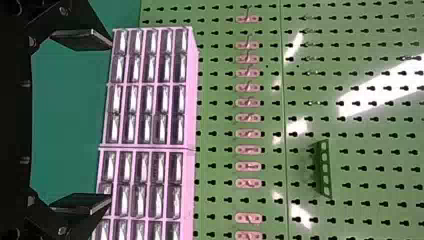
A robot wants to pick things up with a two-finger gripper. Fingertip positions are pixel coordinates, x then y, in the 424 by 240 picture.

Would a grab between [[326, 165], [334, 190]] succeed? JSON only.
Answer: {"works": false, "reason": "too_narrow"}

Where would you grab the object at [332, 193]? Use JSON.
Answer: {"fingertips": [[315, 161], [343, 165]]}

